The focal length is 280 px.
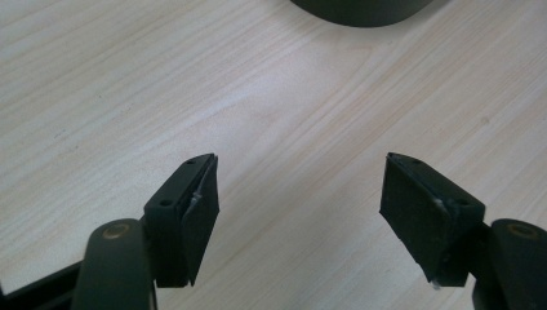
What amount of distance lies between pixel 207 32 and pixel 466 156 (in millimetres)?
185

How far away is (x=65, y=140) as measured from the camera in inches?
5.83

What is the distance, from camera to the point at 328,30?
178 millimetres

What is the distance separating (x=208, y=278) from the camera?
15.3cm

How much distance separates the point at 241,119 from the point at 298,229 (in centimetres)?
7.2

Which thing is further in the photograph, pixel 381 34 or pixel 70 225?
pixel 381 34

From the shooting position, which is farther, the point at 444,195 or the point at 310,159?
the point at 310,159

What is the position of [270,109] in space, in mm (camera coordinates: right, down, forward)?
(-2, -27, 167)

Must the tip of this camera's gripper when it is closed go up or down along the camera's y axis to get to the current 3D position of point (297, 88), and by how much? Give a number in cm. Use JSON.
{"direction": "up", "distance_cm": 4.8}

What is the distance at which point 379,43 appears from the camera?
18.3 centimetres

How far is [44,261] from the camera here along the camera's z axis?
0.465 ft

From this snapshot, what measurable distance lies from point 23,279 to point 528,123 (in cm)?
32.2

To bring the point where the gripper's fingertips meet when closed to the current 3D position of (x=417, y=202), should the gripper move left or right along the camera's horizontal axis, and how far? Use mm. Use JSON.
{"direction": "right", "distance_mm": 32}

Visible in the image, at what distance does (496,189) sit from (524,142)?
0.135 ft

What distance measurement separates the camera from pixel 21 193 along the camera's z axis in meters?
0.143

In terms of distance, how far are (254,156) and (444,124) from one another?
128mm

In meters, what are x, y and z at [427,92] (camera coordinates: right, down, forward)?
(0.102, -0.042, 0.185)

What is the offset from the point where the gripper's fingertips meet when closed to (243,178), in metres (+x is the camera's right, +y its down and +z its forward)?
(-0.027, 0.006, 0.047)

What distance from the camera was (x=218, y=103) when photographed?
0.163 meters

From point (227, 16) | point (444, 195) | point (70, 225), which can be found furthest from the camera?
point (227, 16)

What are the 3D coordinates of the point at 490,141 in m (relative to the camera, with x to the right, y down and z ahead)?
(0.149, -0.009, 0.190)

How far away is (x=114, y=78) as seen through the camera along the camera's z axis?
0.155 m

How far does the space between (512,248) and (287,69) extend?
0.140 m

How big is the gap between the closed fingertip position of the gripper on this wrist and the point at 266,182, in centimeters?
5.2

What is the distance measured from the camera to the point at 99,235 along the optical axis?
65 millimetres

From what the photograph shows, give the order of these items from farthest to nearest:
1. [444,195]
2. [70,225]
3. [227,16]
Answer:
[227,16], [70,225], [444,195]

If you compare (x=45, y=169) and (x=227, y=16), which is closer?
(x=45, y=169)
